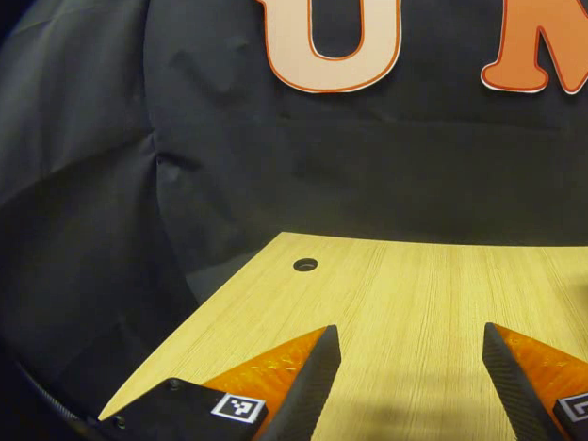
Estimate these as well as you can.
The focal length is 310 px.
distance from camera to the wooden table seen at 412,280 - 13 in
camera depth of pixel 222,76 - 15 in
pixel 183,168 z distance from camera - 19 in
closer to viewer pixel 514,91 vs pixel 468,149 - Pixel 514,91
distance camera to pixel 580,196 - 9 in
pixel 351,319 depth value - 11 in
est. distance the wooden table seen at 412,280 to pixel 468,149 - 7 in
